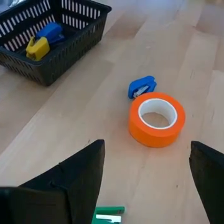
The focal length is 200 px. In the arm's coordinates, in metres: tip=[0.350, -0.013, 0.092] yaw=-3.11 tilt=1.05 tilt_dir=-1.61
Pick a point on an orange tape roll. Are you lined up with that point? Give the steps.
Orange tape roll: at (157, 119)
Spot straight below the gripper: (126, 204)
Gap right in the image ≈ 0.036 m
Gap up in the image ≈ 0.097 m
Image right, in the arm's axes = (cos(yaw), sin(yaw)) = (cos(-3.11), sin(-3.11)) = (-1.000, -0.032)
Image up, in the arm's axes = (-sin(yaw), cos(yaw)) = (0.032, -1.000)
Move = gap right × image right + gap up × image up = 0.036 × (-1.000, -0.032) + 0.097 × (0.032, -1.000) = (-0.033, -0.098) m
New position = tip + move = (0.350, -0.013) + (-0.033, -0.098) = (0.317, -0.111) m
Distance to move = √((-0.033)² + (-0.098)²) = 0.103 m
Lined up (within 0.02 m)? 0.103 ≥ 0.02, so no
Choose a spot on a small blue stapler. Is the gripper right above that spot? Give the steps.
Small blue stapler: at (143, 87)
Spot straight below the gripper: (126, 204)
Gap right in the image ≈ 0.018 m
Gap up in the image ≈ 0.135 m
Image right, in the arm's axes = (cos(yaw), sin(yaw)) = (cos(-3.11), sin(-3.11)) = (-1.000, -0.032)
Image up, in the arm's axes = (-sin(yaw), cos(yaw)) = (0.032, -1.000)
Move = gap right × image right + gap up × image up = 0.018 × (-1.000, -0.032) + 0.135 × (0.032, -1.000) = (-0.014, -0.136) m
New position = tip + move = (0.350, -0.013) + (-0.014, -0.136) = (0.336, -0.149) m
Distance to move = √((-0.014)² + (-0.136)²) = 0.137 m
Lined up (within 0.02 m)? 0.137 ≥ 0.02, so no
